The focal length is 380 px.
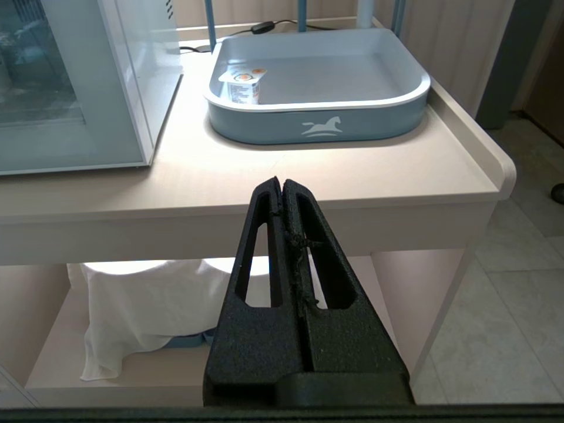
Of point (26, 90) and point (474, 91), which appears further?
point (474, 91)

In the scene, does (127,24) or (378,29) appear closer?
(127,24)

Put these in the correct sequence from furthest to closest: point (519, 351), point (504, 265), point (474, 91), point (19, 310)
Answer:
point (504, 265)
point (519, 351)
point (474, 91)
point (19, 310)

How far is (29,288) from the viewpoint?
802 millimetres

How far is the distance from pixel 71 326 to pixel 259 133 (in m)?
0.697

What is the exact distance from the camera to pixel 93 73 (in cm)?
41.7

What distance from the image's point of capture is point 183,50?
87.6cm

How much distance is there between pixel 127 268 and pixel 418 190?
1.751 ft

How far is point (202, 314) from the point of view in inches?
29.93

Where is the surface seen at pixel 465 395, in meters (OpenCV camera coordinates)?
(0.549, 0.554, 1.187)

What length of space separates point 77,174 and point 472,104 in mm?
1089

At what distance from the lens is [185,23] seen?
38.40 inches

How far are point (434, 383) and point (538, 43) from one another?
1.956 meters

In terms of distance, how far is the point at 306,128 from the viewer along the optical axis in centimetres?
54.3

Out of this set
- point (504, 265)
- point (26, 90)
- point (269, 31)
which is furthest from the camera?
point (504, 265)

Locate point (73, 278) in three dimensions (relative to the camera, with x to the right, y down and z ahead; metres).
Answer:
(-0.550, 0.176, 0.959)

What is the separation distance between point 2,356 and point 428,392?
44.86 inches

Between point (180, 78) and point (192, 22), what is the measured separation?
33.5 centimetres

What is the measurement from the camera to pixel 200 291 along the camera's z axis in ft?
2.391

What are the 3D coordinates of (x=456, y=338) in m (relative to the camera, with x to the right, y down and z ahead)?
(0.578, 0.423, 1.320)

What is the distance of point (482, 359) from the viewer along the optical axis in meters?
1.273

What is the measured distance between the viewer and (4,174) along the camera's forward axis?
0.488 m

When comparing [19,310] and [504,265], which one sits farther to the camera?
[504,265]
